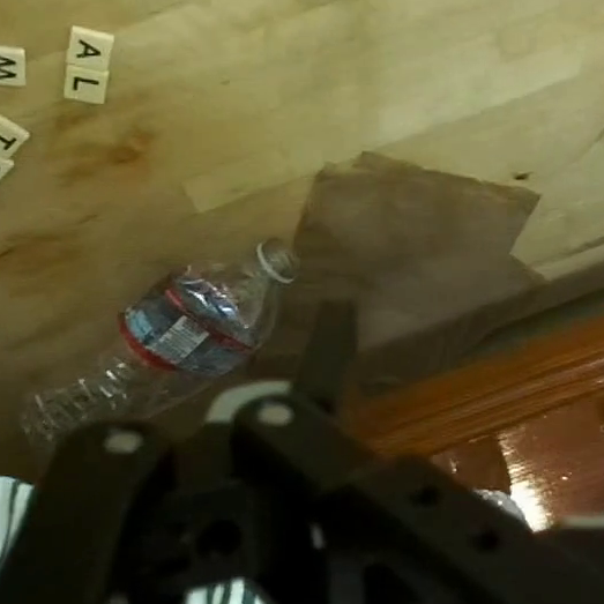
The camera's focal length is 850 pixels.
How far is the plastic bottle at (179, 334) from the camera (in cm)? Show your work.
Actual size ~ 18.5 cm
Endpoints: (21, 420), (295, 271)
Size in the image = sqrt((295 - 21)**2 + (420 - 271)**2) = 312 px
Distance from the camera = focal length * actual size / size in the image = 850 * 18.5 / 312 = 50.4 cm
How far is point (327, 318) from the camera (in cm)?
14.7
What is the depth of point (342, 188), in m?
0.497
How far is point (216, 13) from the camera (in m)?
0.414
